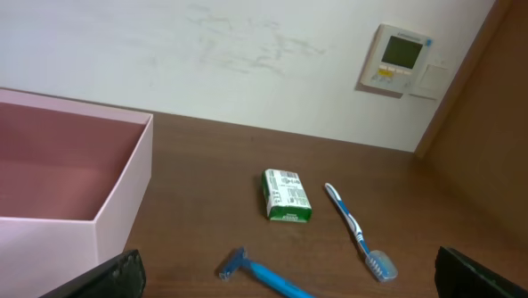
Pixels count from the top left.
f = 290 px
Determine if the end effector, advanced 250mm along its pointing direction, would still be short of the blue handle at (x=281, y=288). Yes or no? no
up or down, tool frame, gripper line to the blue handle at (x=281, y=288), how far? down: 162mm
